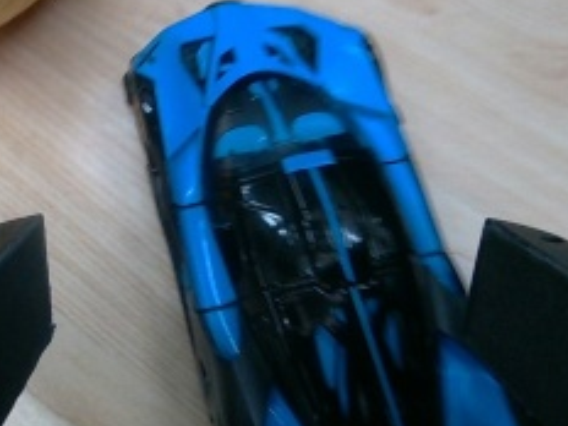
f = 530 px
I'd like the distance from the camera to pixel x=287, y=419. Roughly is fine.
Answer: 11 cm
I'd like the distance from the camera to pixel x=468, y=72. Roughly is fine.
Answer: 18 cm
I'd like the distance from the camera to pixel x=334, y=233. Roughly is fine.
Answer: 12 cm
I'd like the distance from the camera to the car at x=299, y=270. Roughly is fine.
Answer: 12 cm
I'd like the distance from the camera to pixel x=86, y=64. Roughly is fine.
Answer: 16 cm
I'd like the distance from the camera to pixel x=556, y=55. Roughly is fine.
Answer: 19 cm
